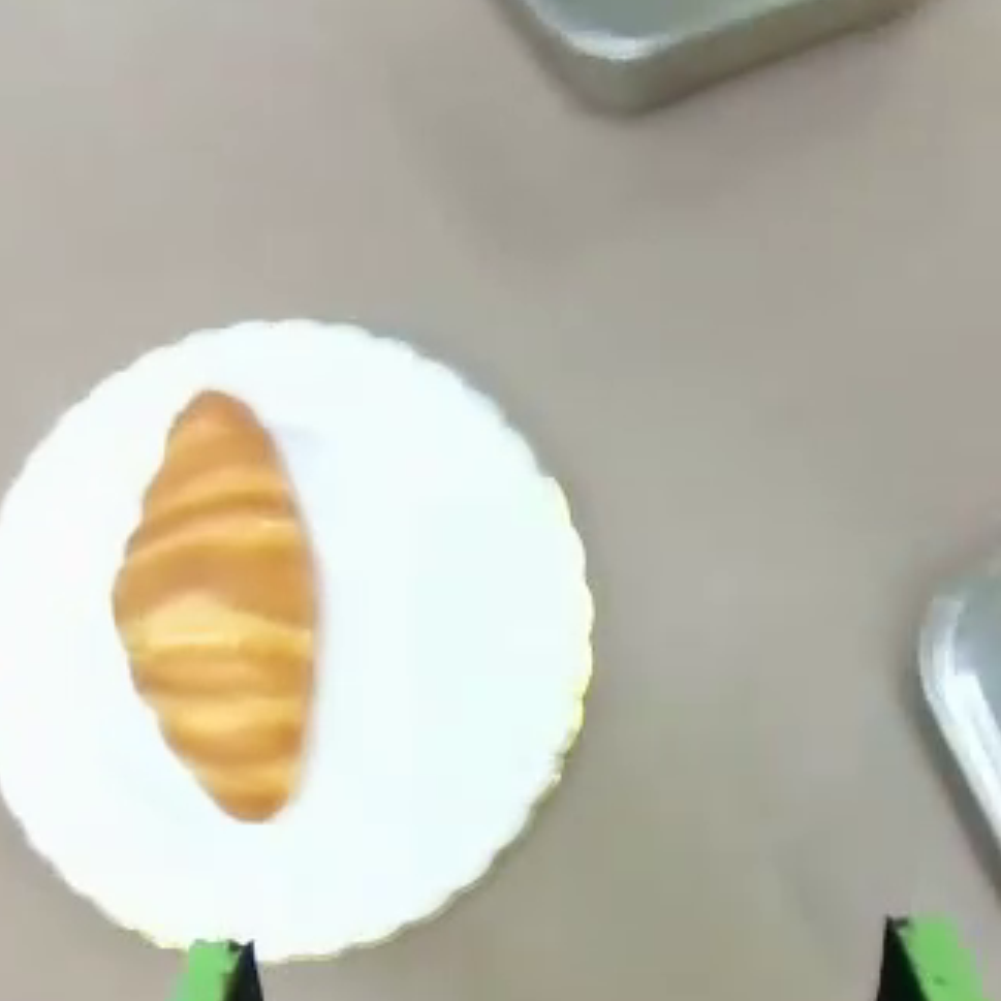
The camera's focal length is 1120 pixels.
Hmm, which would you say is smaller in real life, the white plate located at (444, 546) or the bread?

bread

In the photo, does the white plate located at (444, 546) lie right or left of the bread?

right

